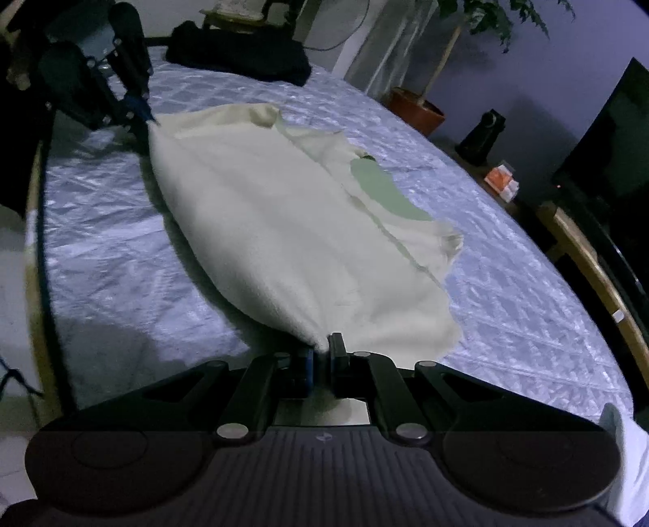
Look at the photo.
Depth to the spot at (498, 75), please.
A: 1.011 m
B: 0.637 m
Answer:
A
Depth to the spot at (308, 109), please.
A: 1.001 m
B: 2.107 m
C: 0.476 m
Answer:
C
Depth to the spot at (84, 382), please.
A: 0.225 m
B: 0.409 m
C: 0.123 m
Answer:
C
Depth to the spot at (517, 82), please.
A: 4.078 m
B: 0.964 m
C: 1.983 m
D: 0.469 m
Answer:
B
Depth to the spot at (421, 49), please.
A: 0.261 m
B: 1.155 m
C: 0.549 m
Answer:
B
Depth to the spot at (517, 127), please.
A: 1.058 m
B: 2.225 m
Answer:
A
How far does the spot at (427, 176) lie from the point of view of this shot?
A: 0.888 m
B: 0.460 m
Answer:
B
